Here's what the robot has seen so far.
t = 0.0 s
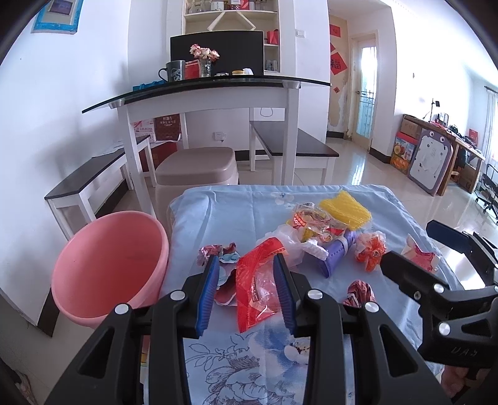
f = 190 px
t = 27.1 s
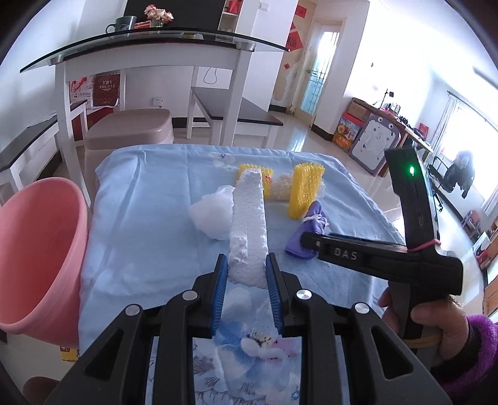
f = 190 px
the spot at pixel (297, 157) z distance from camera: 0.402 m
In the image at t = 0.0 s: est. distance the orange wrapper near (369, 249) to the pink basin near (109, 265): 0.482 m
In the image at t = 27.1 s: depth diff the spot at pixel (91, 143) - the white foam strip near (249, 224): 0.238 m
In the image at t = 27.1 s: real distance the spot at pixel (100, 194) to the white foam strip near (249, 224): 0.220 m
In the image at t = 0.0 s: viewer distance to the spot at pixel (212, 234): 0.318 m
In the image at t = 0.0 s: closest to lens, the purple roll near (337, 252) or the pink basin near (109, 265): the purple roll
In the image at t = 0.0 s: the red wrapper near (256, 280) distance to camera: 0.210 m
